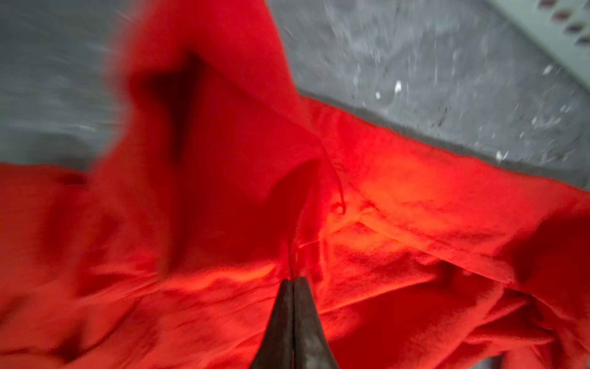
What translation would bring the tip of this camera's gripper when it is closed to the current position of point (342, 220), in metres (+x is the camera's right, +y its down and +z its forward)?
(0.034, -0.022, 0.048)

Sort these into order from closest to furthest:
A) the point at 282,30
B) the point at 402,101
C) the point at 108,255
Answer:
the point at 108,255
the point at 282,30
the point at 402,101

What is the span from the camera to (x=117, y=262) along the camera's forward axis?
10.3 centimetres

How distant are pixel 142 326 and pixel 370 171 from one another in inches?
6.69

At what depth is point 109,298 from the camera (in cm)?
10.8

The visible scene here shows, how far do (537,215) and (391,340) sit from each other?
0.519ft

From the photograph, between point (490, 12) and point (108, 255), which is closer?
point (108, 255)

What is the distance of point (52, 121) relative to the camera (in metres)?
0.114

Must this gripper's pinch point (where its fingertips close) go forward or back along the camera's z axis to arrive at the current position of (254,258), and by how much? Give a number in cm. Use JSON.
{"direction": "forward", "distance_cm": 2.5}

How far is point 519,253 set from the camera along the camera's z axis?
6.87 inches

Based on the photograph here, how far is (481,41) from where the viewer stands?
15.5 centimetres

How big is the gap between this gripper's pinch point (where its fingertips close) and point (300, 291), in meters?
0.016

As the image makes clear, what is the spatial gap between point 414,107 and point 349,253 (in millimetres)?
111

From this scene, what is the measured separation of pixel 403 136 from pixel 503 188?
0.094 meters

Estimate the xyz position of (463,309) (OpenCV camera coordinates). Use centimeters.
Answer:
(12.2, 9.1, 15.0)

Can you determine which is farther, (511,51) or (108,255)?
(511,51)

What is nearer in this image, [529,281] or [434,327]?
[434,327]

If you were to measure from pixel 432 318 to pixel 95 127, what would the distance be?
0.805 feet

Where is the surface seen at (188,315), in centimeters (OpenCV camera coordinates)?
(-6.6, 8.1, 12.8)

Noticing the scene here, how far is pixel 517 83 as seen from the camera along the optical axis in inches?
6.54

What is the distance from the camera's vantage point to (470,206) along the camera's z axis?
0.161 metres

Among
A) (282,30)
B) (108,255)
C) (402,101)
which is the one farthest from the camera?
(402,101)

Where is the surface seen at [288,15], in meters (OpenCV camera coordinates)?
(-0.004, -0.092, 0.127)

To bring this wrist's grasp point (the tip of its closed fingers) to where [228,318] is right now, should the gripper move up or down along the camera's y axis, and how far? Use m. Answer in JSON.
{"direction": "down", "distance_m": 0.034}

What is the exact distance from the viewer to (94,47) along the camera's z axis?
112mm

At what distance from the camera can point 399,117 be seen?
15.1 cm

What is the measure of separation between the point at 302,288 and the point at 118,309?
0.117 m
